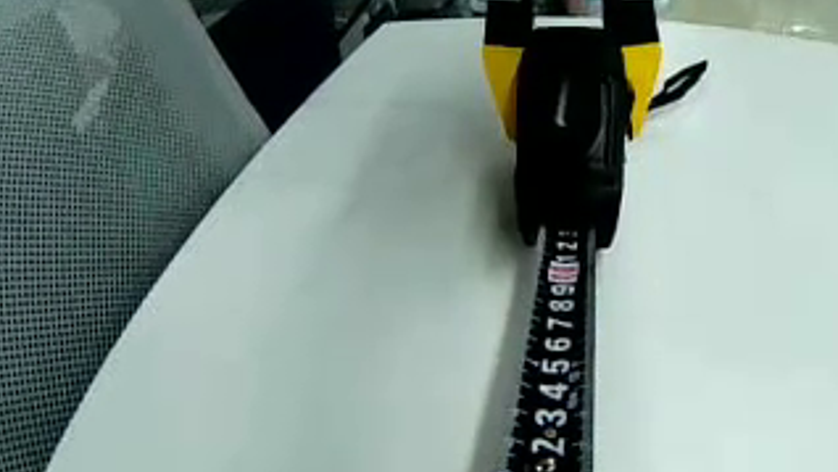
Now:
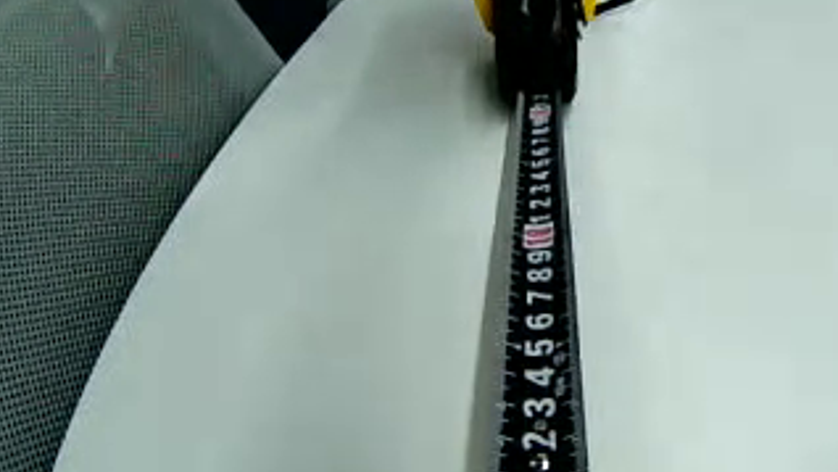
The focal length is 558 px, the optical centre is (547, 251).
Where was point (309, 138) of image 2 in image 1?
[284, 248]
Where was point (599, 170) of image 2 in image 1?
[638, 351]
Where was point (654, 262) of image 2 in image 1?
out of view
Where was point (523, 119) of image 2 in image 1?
[547, 279]
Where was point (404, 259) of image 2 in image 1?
[382, 463]
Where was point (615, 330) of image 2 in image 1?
out of view
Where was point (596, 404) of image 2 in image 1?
out of view
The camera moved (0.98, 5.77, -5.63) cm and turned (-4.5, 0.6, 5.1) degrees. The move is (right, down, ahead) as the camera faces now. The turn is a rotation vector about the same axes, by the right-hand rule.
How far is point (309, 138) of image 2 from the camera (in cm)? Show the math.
Match in image 1: (284, 248)
Lens distortion: too large to triangulate
Depth: about 30.7 cm
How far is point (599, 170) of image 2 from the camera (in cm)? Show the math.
Match in image 1: (638, 351)
Lens distortion: small
Without the rotation = (638, 351) rotated by (4.5, -0.6, -5.1) degrees = (638, 298)
Shift in y = 298 - 170 = 128 px
Pixels from centre = 298 - 251 = 47 px
Depth = (focal length * move down - pixels from centre * move ahead) / shift = (558 * 5.77 - 47 * (-5.63)) / 128 = (3219.66 - (-264.61)) / 128 = 3484.27 / 128 = 27.2 cm
